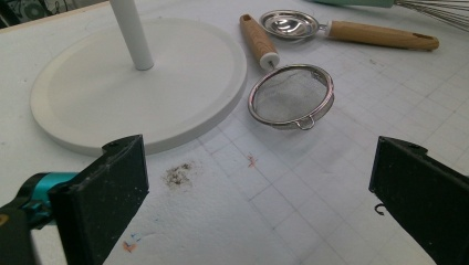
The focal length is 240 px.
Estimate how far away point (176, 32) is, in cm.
28.8
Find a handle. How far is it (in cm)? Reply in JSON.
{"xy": [261, 45], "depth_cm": 24.3}
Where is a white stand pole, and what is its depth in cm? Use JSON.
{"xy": [129, 12], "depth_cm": 19.9}
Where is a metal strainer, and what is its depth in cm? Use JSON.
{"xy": [292, 95], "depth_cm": 22.8}
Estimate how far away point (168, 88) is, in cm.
22.0
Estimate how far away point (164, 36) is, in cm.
28.1
